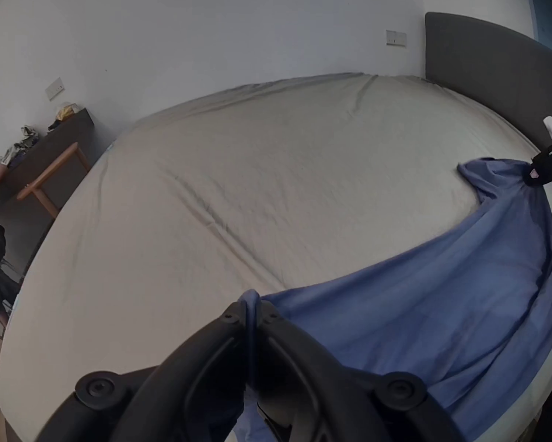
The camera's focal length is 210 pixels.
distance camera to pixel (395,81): 34.6 in
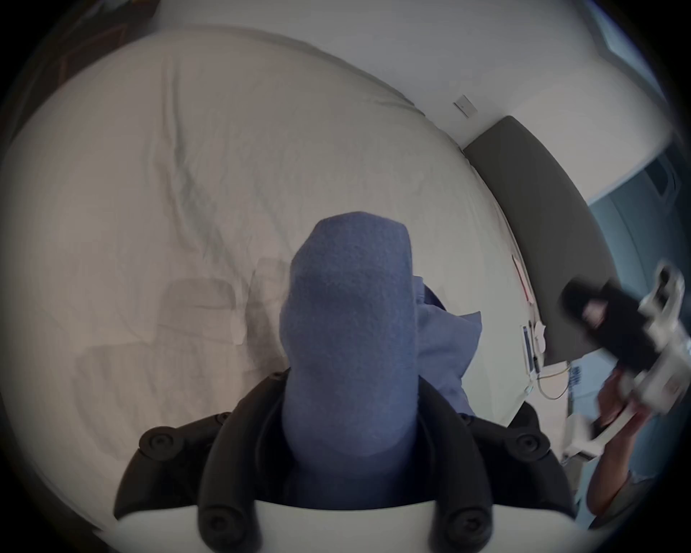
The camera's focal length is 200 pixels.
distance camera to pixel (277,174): 6.9 in
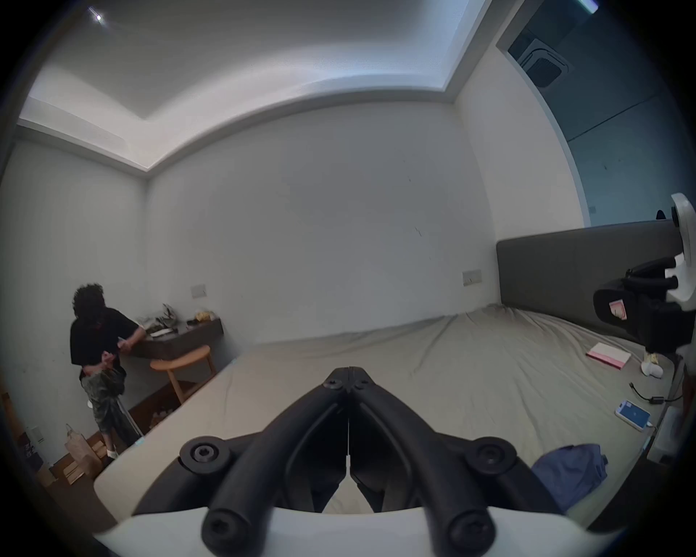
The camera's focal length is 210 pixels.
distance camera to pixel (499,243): 50.1 in
